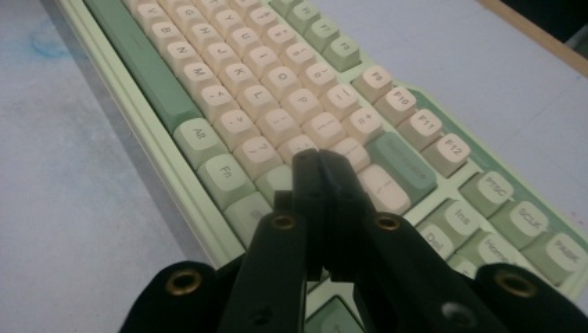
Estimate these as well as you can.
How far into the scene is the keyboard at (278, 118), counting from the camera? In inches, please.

about 5.9 in

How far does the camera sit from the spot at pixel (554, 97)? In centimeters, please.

about 27.1 cm

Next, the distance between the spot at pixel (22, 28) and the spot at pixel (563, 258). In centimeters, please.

about 31.9 cm

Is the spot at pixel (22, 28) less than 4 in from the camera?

no

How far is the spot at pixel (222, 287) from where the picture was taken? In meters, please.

about 0.062 m

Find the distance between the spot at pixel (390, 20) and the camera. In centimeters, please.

about 28.5 cm

